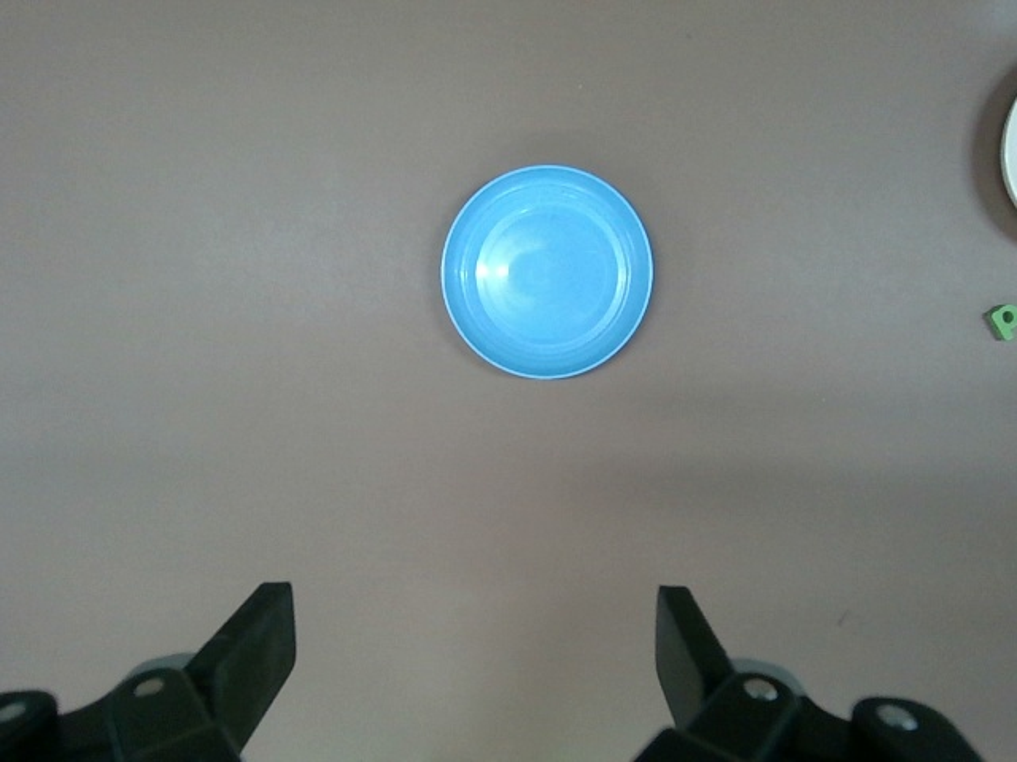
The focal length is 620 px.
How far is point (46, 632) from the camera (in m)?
0.67
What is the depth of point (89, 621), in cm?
66.2
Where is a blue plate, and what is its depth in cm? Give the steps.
Position in the image: (549, 261)
Endpoints: (547, 165), (547, 378)
Apparent span = 378 - 165 = 213 px
Real span ≈ 20.1 cm
Distance from the camera = focal length · real span / apparent span = 620 · 20.1 / 213 = 58.5 cm
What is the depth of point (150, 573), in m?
0.65
